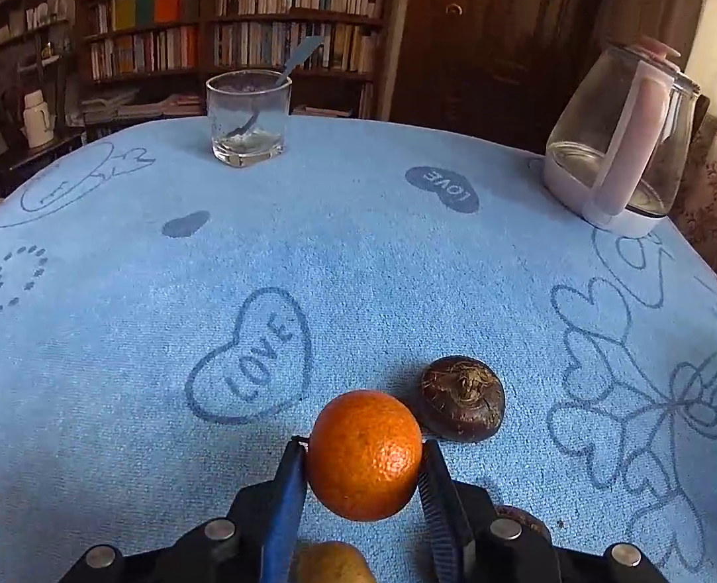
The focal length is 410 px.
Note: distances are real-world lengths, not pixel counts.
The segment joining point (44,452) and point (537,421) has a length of 238 millimetres.
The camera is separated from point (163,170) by 324 millimetres.
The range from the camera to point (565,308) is 244 millimetres.
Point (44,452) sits 133 millimetres from the camera.
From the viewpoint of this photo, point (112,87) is 1744 millimetres away.
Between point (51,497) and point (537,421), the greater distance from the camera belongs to point (537,421).
